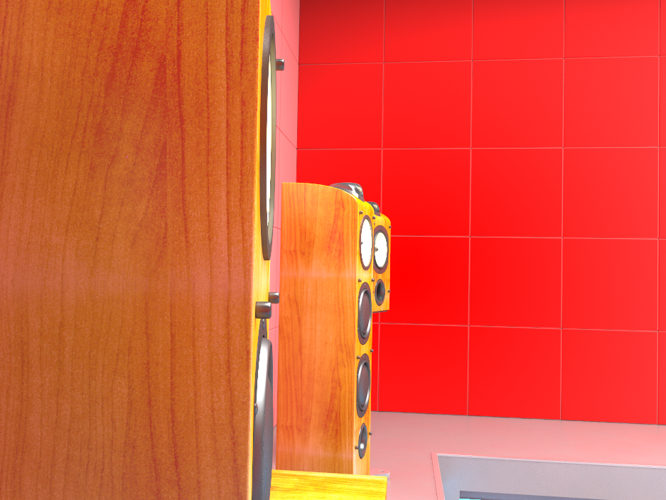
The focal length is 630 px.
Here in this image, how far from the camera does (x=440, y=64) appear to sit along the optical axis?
361 cm

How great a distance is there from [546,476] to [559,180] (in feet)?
5.29

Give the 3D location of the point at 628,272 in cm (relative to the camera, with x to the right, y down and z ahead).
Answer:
(161, 12, 345)

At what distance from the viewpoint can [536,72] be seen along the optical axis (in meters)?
3.55

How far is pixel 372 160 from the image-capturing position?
3635mm

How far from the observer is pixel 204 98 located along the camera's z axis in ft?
1.08

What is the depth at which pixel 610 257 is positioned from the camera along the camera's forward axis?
3465mm

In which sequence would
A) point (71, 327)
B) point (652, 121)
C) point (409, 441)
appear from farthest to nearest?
1. point (652, 121)
2. point (409, 441)
3. point (71, 327)

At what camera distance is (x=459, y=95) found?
359cm

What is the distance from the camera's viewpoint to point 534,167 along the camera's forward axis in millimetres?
3529

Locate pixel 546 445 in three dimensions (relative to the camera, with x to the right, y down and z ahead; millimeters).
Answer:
(991, 908, 2936)

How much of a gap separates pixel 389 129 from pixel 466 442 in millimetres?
1760

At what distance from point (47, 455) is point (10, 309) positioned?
8cm

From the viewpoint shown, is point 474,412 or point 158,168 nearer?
point 158,168

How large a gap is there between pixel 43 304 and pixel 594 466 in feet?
9.22

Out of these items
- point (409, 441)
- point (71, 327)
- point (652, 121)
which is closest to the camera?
point (71, 327)

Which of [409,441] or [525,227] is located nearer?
[409,441]

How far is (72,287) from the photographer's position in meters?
0.32

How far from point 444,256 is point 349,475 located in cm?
237

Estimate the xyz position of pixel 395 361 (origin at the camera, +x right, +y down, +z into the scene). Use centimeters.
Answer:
(35, 63, 358)

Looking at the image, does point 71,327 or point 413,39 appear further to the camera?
point 413,39

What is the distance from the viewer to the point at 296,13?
11.9 feet

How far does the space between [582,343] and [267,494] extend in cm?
339
